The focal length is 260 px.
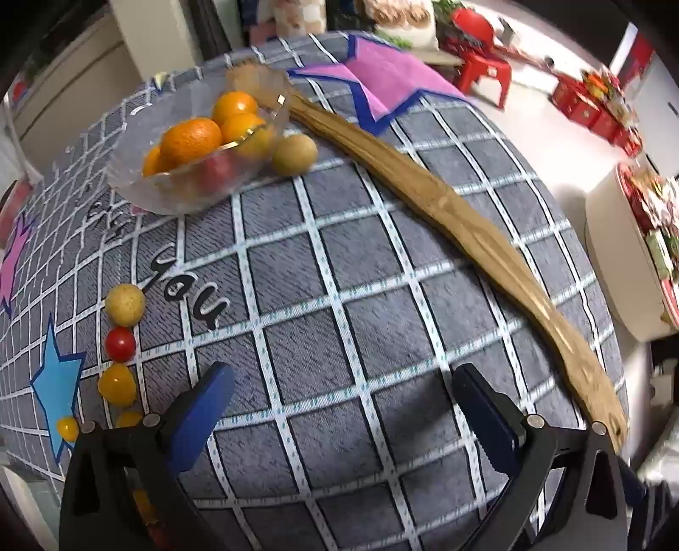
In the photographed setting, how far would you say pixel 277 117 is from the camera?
11.1 centimetres

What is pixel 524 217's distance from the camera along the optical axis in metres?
0.135

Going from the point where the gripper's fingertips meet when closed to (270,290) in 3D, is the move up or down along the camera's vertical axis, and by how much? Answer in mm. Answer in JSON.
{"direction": "up", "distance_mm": 34}

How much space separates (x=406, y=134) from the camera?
156 mm

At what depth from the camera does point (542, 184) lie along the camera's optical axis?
0.466ft

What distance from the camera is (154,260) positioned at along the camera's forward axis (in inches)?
5.07

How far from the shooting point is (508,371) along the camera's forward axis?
0.355 ft

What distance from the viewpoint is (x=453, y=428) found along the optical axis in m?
0.101

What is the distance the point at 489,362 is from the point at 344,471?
0.283 ft

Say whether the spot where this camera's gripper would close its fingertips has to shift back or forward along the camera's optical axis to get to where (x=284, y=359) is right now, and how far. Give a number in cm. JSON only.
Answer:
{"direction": "back", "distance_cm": 1.8}

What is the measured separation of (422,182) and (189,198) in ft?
0.421

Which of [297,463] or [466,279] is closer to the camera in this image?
[297,463]

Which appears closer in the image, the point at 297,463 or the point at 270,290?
the point at 297,463

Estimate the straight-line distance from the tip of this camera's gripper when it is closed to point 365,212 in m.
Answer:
0.077

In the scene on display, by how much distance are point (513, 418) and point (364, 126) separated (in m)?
0.188

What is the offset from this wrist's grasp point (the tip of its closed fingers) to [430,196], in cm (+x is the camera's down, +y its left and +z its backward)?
(-8.5, -4.9, -0.1)

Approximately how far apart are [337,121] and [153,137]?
14.0 centimetres

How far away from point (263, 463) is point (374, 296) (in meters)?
0.096

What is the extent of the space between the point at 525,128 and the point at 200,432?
1727 mm

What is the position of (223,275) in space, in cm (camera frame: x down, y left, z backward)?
(-0.7, 6.1, -12.5)

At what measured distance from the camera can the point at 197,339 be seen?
0.377 feet

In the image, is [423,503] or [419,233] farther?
[419,233]

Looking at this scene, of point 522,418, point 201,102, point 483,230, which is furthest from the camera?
point 201,102

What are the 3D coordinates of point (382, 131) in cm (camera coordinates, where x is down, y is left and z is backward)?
(-11.0, -2.8, -15.8)

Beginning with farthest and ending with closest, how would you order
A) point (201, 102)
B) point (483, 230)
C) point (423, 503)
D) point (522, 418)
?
point (201, 102)
point (483, 230)
point (423, 503)
point (522, 418)

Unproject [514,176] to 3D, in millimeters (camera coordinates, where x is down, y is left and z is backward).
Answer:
(-79, -121, -143)

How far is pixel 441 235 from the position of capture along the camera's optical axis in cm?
13.2
